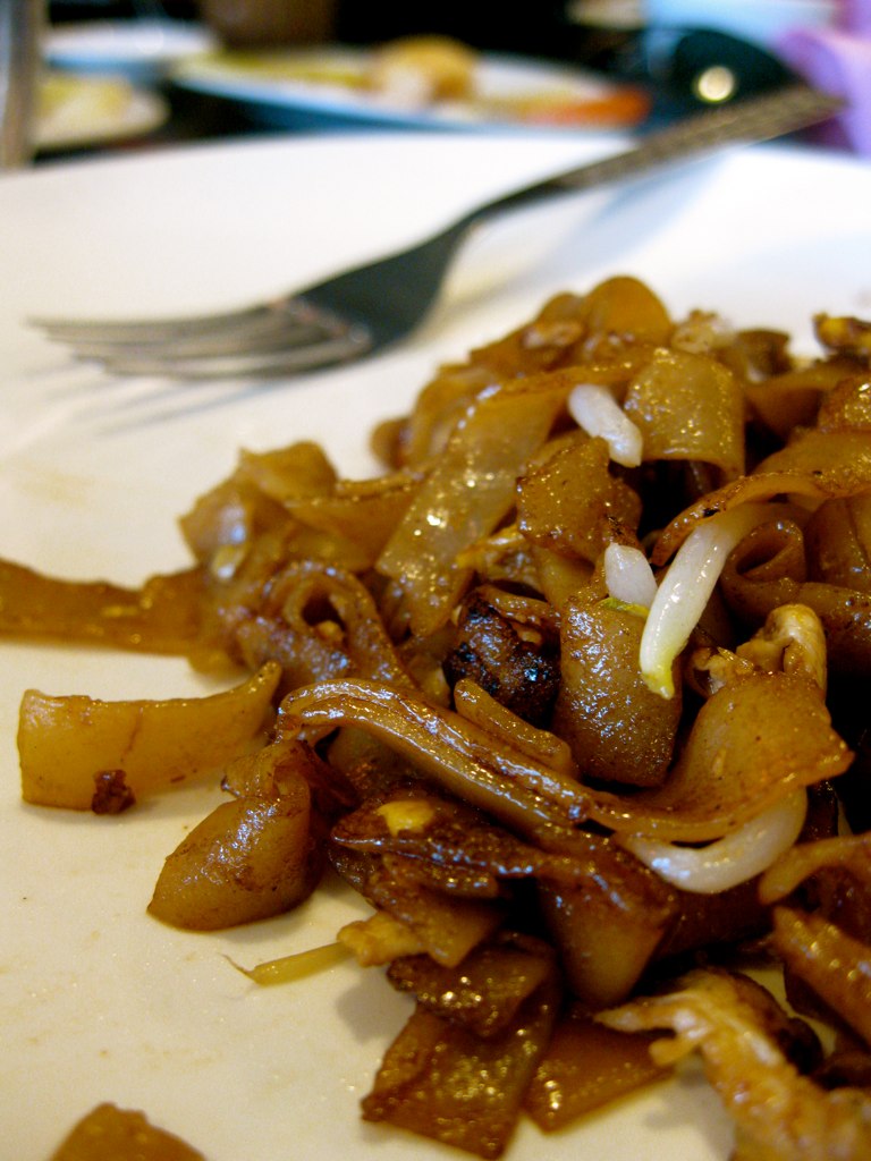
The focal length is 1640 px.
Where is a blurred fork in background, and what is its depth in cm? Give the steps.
Pixel: (397, 276)
Endpoints: (78, 356), (838, 101)
Apparent size = sqrt((838 - 78)**2 + (356 - 101)**2) = 802 px
Physical size ~ 15.8 cm
Depth = focal length * physical size / apparent size = 1640 * 15.8 / 802 = 32.3 cm
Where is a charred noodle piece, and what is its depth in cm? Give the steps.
Pixel: (534, 794)
Endpoints: (284, 729), (845, 767)
Apparent size = sqrt((845 - 284)**2 + (767 - 729)**2) = 562 px
Physical size ~ 7.1 cm
Depth = focal length * physical size / apparent size = 1640 * 7.1 / 562 = 20.7 cm
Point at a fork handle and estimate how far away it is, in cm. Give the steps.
Pixel: (682, 142)
Endpoints: (466, 214), (838, 100)
Apparent size = sqrt((838 - 466)**2 + (214 - 100)**2) = 389 px
Physical size ~ 8.8 cm
Depth = focal length * physical size / apparent size = 1640 * 8.8 / 389 = 37.1 cm
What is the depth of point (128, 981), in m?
0.20
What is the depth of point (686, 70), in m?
0.49
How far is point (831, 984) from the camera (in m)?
0.19
